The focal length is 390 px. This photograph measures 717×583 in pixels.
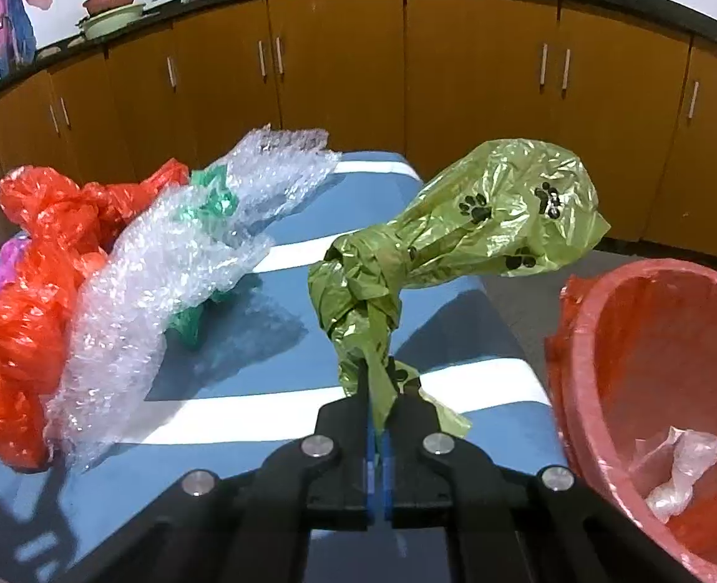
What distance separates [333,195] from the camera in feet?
1.113

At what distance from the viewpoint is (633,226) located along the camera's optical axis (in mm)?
936

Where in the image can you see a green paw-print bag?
(472,236)

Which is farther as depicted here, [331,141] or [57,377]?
[331,141]

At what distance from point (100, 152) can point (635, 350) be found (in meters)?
1.653

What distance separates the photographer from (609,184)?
2.887 ft

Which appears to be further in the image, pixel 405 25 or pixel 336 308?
pixel 405 25

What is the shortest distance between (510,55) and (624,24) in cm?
32.3

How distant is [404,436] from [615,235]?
120.2 cm

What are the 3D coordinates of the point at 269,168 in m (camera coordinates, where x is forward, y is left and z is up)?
(0.330, 0.082, 0.111)

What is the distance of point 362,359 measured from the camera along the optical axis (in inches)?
4.77

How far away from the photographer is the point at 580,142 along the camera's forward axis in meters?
0.837

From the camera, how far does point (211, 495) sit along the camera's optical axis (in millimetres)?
63

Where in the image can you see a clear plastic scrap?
(677,462)

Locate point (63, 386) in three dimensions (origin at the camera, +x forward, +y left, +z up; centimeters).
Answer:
(14.9, 15.1, -5.0)

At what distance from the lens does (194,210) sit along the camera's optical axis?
0.187 m

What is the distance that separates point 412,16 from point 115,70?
1129 millimetres

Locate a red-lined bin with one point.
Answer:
(695, 404)

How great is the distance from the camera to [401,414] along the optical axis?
97 mm

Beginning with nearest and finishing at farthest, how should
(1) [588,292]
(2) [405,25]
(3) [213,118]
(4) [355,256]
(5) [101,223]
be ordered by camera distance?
(4) [355,256], (1) [588,292], (5) [101,223], (2) [405,25], (3) [213,118]
